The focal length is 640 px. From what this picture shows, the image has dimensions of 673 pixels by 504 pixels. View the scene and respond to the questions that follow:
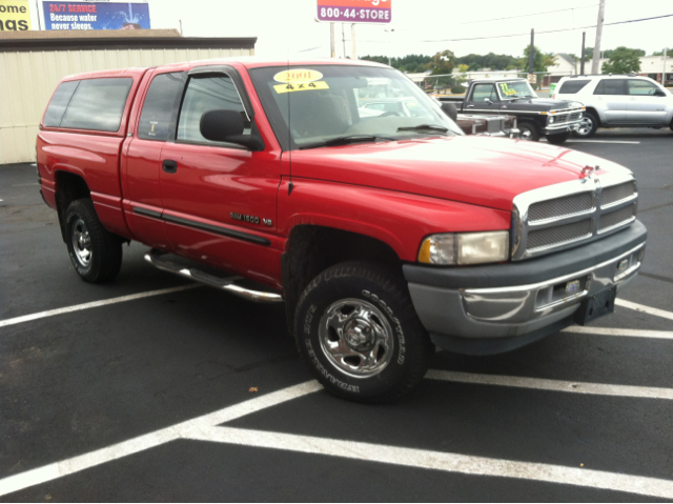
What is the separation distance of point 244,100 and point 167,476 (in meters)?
2.31

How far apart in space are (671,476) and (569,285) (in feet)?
3.16

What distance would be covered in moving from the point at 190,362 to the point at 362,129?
75.2 inches

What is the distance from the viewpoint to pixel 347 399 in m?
3.66

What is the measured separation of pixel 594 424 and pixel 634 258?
1048 millimetres

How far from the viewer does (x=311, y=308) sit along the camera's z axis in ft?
11.9

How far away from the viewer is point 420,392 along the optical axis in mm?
3768

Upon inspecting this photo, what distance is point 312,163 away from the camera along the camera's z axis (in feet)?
11.9

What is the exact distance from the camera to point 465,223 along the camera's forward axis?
3.02m

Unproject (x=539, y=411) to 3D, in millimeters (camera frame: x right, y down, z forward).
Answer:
(1117, 877, 3514)

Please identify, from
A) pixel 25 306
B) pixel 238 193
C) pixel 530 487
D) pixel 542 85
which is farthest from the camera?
pixel 542 85

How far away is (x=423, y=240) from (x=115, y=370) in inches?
90.6

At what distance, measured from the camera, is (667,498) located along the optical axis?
2730mm

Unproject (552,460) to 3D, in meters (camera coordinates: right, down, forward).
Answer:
(1.03, 0.99, 3.05)

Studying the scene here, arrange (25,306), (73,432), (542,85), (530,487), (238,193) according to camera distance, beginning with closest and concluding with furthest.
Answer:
1. (530,487)
2. (73,432)
3. (238,193)
4. (25,306)
5. (542,85)

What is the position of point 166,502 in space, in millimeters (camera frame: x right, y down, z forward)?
(-742, 1093, 2797)

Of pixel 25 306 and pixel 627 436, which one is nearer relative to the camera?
pixel 627 436

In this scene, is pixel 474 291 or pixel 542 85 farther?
pixel 542 85

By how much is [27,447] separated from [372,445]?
1763 mm

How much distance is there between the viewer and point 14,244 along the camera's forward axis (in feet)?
26.1

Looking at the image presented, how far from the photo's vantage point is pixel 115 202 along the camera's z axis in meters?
5.26

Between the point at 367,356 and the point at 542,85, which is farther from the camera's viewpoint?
the point at 542,85

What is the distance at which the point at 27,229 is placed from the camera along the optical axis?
8.90m
